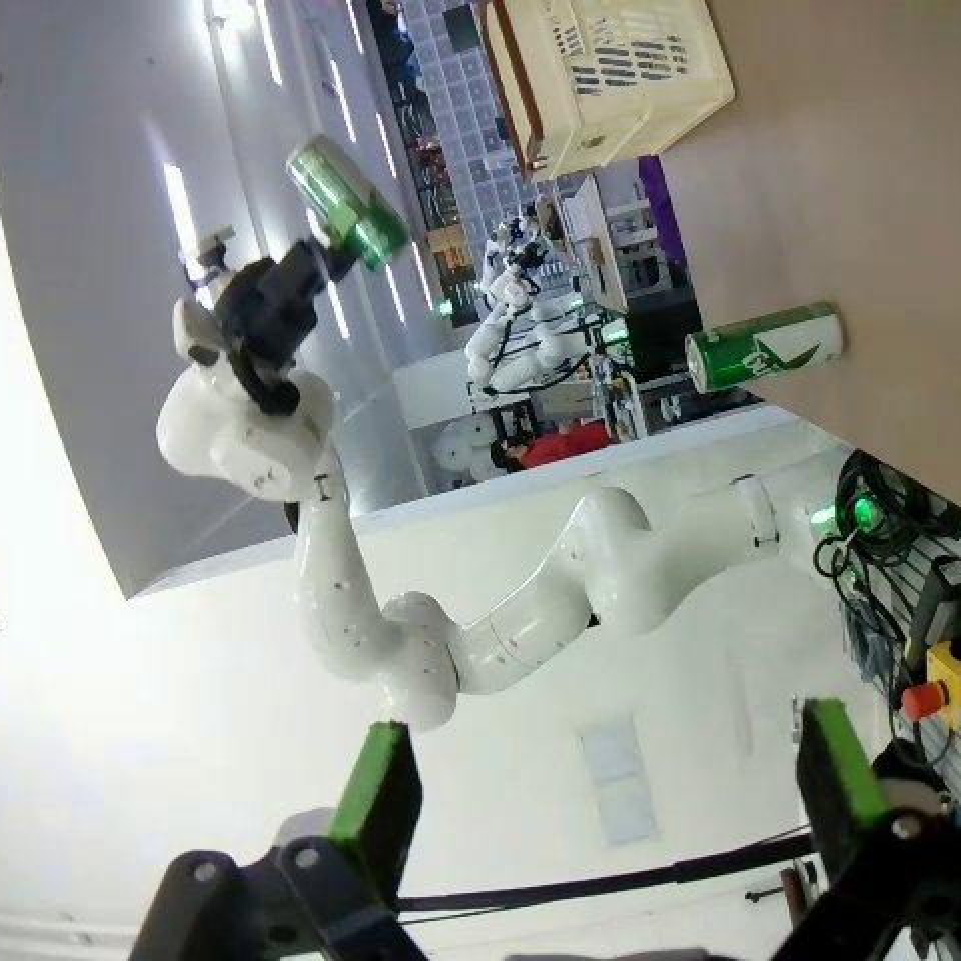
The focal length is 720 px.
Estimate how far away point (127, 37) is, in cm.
221.8
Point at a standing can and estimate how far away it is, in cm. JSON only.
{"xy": [765, 351], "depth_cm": 57.4}
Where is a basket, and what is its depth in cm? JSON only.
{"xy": [613, 83], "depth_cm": 60.9}
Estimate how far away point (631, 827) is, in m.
2.128
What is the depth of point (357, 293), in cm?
494.7
